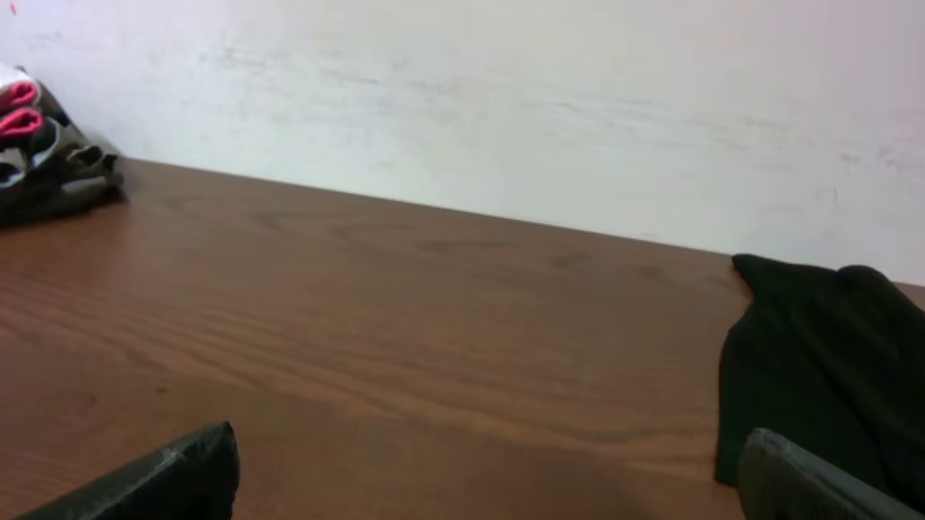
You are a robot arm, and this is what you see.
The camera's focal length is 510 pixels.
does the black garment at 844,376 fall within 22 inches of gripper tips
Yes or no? yes
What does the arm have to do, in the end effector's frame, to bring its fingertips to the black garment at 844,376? right: 10.8 inches, down: 6.3 inches, forward: 10.1 inches
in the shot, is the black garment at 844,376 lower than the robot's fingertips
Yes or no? no
